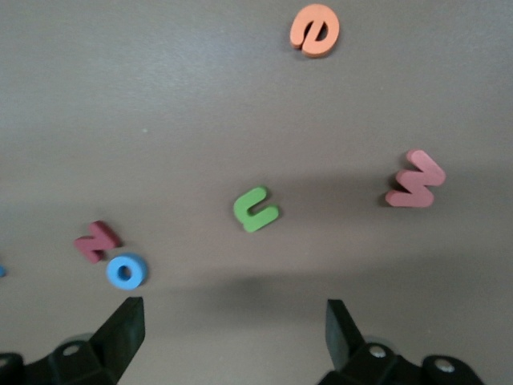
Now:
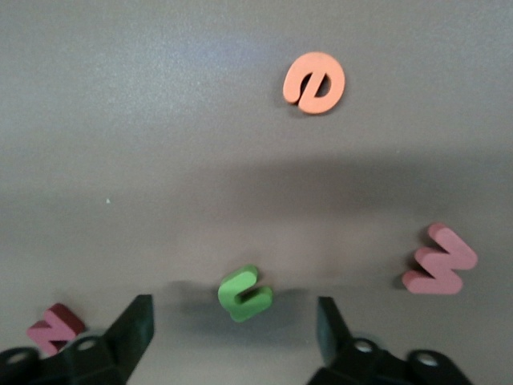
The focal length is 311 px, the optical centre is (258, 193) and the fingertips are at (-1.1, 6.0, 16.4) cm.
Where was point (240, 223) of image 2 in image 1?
[254, 150]
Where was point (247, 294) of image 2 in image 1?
[257, 209]
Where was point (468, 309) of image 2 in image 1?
[439, 221]
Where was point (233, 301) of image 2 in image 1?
[246, 214]
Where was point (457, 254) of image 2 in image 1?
[429, 172]
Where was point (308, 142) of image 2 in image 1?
[309, 80]
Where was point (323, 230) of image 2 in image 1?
[321, 156]
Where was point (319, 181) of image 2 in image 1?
[318, 114]
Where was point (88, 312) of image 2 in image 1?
[125, 227]
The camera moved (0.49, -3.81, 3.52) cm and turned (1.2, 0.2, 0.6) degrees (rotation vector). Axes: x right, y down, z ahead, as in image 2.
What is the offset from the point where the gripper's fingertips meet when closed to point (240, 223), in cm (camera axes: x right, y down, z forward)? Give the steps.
In image 1: (254, 150)
Lens distortion: small
Without the rotation = (254, 150) rotated by (-1.2, -0.2, -0.6) degrees = (253, 157)
Parallax in y = 157 − 223 = -66 px
Pixels from centre = 157 − 193 = -36 px
Depth = (focal length × move down − pixels from centre × move ahead) ÷ parallax = (311 × (-3.81) − (-36) × 3.52) ÷ (-66) = (-1184.91 − (-126.72)) ÷ (-66) = -1058.19 ÷ (-66) = 16.0 cm
Right of the camera = (x − centre x) × depth ÷ focal length = (240 − 258) × 16.0 ÷ 311 = -0.9 cm
Down from the camera = (y − centre y) × depth ÷ focal length = (223 − 193) × 16.0 ÷ 311 = 1.5 cm
Offset = (right, down, depth) − fingertips = (-0.9, 1.5, 16.0) − (-1.1, 6.0, 16.4) = (0.2, -4.5, -0.4) cm
Would closing now pinch that exact spot? no
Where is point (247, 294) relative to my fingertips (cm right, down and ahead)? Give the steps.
In image 1: (257, 209)
Lens distortion: small
Without the rotation = (257, 209) rotated by (-1.2, -0.2, -0.6) degrees = (256, 216)
Parallax in y = 216 − 294 = -78 px
Pixels from centre = 216 − 193 = 23 px
Depth = (focal length × move down − pixels from centre × move ahead) ÷ parallax = (311 × (-3.81) − 23 × 3.52) ÷ (-78) = (-1184.91 − 80.96) ÷ (-78) = -1265.87 ÷ (-78) = 16.2 cm
Right of the camera = (x − centre x) × depth ÷ focal length = (247 − 258) × 16.2 ÷ 311 = -0.6 cm
Down from the camera = (y − centre y) × depth ÷ focal length = (294 − 193) × 16.2 ÷ 311 = 5.3 cm
Offset = (right, down, depth) − fingertips = (-0.6, 5.3, 16.2) − (-1.1, 6.0, 16.4) = (0.5, -0.7, -0.2) cm
Would closing now pinch that exact spot? yes
